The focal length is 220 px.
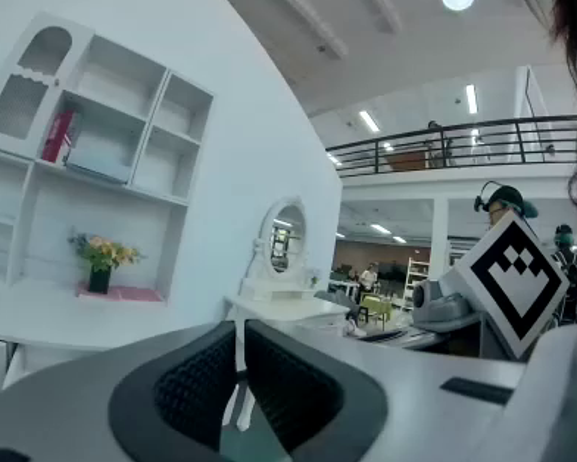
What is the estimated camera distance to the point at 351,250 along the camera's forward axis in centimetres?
730.2

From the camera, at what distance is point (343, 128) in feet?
19.11

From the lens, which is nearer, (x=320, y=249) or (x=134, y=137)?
(x=134, y=137)

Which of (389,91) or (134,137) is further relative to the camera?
(389,91)

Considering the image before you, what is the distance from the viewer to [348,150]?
512.7cm

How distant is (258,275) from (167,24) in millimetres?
1899

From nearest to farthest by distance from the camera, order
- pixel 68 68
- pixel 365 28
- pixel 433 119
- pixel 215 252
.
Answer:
pixel 68 68 → pixel 215 252 → pixel 365 28 → pixel 433 119

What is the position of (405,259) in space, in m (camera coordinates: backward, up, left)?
(-7.087, -0.937, -3.777)

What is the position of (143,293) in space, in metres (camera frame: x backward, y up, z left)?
(-0.952, -0.336, 0.716)

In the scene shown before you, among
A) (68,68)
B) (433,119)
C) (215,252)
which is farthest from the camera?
(433,119)

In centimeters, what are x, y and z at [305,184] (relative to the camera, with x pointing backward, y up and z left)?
(-214.6, 44.5, -17.0)

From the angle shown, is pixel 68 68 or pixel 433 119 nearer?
pixel 68 68

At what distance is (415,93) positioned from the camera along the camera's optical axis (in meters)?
4.81

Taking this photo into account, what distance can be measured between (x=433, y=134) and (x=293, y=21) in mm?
4013

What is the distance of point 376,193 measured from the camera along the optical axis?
4472mm

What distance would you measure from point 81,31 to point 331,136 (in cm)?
620.3

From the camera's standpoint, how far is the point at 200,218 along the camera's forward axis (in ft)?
4.22

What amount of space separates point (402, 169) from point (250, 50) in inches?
155.08

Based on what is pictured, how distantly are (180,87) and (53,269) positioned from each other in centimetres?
114.2

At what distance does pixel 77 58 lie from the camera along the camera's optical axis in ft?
1.58

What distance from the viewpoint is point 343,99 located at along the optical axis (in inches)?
207.68

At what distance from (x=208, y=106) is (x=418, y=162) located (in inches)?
175.94

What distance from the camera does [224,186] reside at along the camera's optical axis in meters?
1.41
